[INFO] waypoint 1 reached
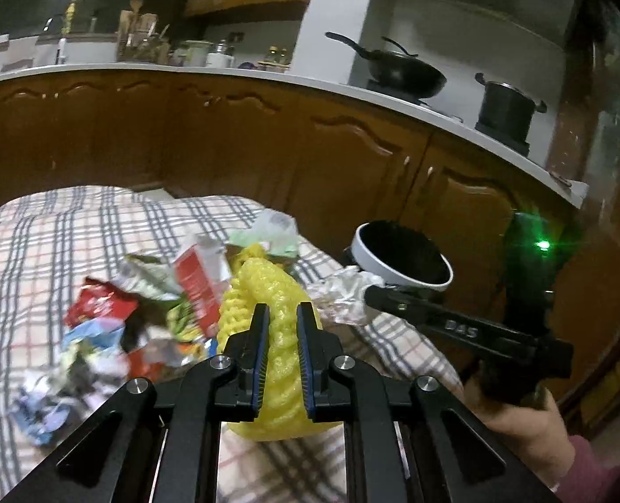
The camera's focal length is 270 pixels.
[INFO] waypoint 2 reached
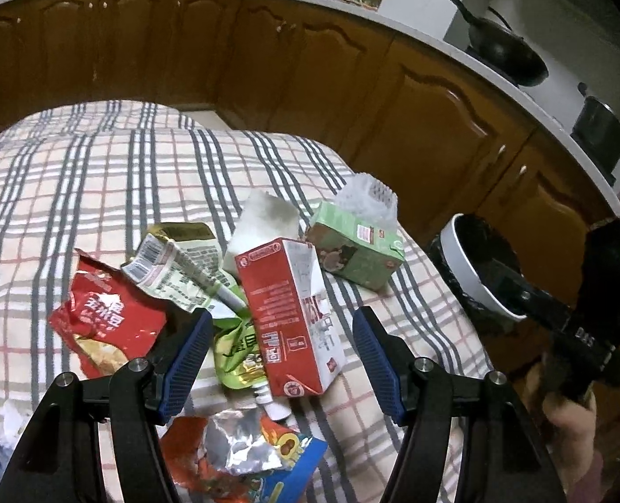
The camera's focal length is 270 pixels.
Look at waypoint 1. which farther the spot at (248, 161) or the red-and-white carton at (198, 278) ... spot at (248, 161)
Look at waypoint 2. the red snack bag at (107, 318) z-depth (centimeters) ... 12.4
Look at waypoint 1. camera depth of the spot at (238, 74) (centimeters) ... 92.4
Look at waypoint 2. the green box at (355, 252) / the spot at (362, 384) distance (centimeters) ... 10.7
